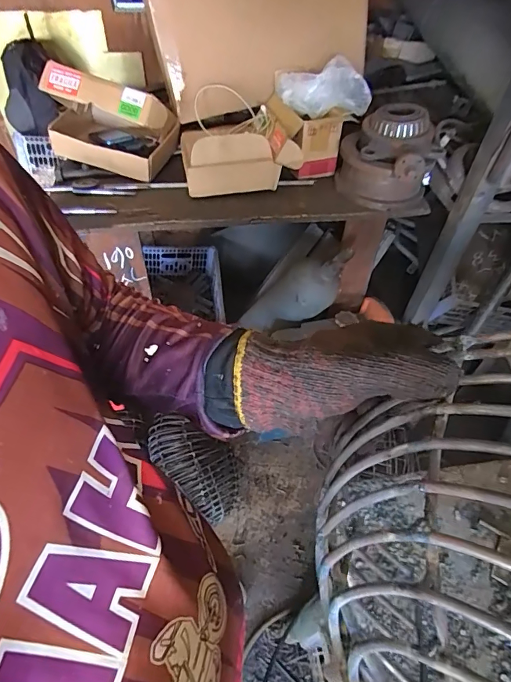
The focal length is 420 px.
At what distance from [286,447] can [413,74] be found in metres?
1.310

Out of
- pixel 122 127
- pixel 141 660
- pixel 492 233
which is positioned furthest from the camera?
pixel 492 233

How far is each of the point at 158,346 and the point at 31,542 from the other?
168 mm

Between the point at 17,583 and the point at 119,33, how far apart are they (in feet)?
6.150

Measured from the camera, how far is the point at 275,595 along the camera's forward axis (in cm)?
115.1

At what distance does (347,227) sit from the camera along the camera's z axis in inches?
43.80

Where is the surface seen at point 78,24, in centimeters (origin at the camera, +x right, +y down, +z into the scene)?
(-63.7, -112.6, 152.4)

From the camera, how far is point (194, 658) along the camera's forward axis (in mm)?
259

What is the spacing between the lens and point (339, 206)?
1.019 meters

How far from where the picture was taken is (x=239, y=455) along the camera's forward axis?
1.427 m

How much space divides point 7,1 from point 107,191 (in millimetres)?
988

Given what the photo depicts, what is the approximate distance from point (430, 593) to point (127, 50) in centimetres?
191.8

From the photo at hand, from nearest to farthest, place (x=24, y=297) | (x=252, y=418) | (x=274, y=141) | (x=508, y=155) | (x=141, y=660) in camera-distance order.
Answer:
(x=24, y=297), (x=141, y=660), (x=252, y=418), (x=508, y=155), (x=274, y=141)

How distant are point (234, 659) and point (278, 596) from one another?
3.169 feet

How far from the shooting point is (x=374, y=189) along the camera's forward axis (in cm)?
103.8

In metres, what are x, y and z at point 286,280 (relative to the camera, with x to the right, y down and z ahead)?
(0.089, -0.175, 1.269)

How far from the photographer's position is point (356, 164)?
3.243 feet

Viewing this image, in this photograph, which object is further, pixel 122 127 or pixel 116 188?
pixel 122 127

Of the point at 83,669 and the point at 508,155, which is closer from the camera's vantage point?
the point at 83,669

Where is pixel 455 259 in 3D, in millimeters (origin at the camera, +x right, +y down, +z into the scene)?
(506, -204, 1099)

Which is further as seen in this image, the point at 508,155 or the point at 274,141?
the point at 274,141

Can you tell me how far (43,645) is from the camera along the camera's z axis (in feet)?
0.660

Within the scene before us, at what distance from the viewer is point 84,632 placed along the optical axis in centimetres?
21.9
